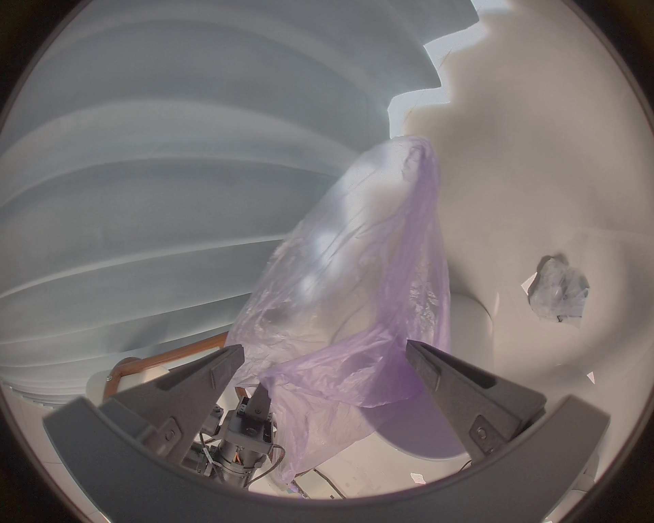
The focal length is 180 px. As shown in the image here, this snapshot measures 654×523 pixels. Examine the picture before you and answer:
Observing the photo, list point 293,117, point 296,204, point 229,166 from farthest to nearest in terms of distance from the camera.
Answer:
point 296,204 → point 229,166 → point 293,117

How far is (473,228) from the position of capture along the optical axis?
0.880 ft

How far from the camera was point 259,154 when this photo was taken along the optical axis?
270mm

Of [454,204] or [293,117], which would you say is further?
[454,204]

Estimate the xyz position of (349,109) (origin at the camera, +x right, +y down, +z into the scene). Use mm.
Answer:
(40, -260, 242)

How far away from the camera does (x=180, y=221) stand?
228 mm

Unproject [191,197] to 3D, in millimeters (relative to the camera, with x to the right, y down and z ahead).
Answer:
(-216, -102, 230)

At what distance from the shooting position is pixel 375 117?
28.7 centimetres

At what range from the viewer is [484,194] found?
0.24 metres

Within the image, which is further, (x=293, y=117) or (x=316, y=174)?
(x=316, y=174)

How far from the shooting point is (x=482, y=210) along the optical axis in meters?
0.25

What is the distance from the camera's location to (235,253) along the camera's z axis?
15.83 inches

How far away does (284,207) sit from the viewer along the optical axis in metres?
0.35

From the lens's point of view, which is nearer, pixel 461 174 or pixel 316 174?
pixel 461 174

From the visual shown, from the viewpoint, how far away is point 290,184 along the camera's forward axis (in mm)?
345

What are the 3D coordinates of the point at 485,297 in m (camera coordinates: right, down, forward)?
(0.305, 0.069, 0.264)

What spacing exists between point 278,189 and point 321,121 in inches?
6.15

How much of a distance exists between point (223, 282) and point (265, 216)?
8.07 inches

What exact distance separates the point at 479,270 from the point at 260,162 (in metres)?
0.46

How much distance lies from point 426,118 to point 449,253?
295 millimetres

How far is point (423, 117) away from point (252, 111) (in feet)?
1.15

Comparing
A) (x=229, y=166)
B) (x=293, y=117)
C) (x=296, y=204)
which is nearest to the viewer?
(x=293, y=117)

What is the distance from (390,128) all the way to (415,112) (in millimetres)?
73
